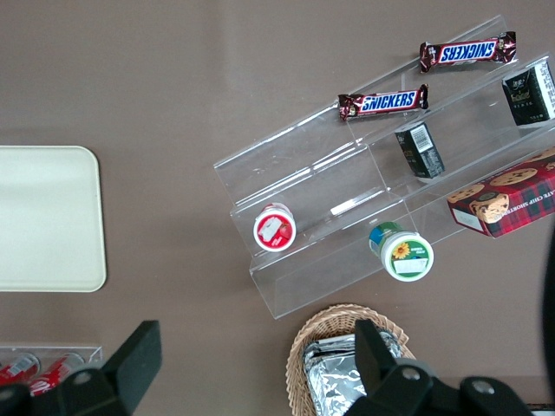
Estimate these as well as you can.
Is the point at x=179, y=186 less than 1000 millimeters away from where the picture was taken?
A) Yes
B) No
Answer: A
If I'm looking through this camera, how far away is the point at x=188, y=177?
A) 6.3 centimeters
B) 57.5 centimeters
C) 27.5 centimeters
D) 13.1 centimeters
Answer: B
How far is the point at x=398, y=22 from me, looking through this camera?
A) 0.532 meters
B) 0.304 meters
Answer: A
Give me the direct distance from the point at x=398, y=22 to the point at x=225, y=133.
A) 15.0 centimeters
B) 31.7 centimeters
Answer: B
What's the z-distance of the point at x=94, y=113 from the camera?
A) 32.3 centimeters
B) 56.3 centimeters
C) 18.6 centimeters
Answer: B
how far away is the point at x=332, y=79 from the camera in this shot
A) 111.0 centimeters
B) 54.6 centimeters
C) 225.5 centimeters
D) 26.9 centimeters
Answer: B
